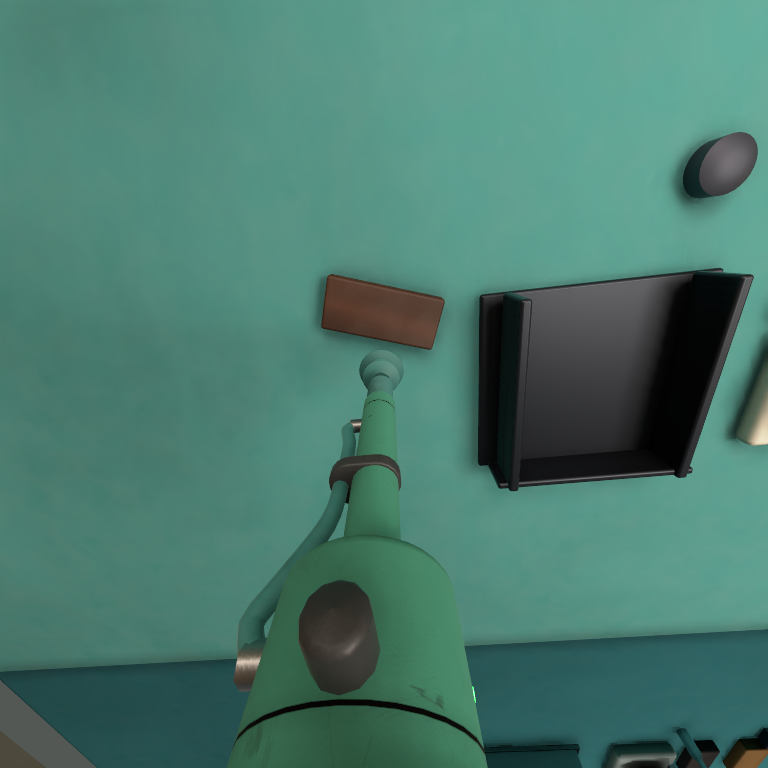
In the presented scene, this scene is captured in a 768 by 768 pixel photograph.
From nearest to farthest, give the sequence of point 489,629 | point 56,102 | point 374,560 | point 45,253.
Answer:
1. point 374,560
2. point 56,102
3. point 45,253
4. point 489,629

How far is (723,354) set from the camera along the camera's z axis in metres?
0.268

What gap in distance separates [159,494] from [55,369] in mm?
183

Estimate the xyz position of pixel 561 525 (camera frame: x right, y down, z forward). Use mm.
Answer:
(238, 190, 419)

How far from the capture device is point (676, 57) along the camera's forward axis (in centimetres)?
23.2

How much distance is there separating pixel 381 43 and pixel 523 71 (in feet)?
0.356

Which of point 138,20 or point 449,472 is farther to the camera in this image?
point 449,472

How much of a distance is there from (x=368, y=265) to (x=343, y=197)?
5.9 centimetres

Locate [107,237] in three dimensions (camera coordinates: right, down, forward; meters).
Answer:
(-0.251, -0.133, 0.284)

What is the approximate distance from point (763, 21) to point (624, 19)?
100mm

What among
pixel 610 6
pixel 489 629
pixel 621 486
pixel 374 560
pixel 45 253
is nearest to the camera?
pixel 374 560

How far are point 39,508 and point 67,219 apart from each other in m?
0.383

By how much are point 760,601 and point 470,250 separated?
0.701 meters

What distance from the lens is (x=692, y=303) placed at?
28.6 cm

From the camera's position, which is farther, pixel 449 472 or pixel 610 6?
pixel 449 472

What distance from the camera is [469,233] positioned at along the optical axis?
28.0 centimetres

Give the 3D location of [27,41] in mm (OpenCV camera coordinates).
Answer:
(-264, -254, 232)

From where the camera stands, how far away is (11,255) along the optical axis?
0.290 m

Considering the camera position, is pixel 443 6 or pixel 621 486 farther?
pixel 621 486

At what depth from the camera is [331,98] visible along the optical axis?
243 mm

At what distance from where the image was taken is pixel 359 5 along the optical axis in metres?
0.223

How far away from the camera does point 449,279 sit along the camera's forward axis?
11.64 inches

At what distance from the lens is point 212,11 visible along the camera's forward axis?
0.224 m
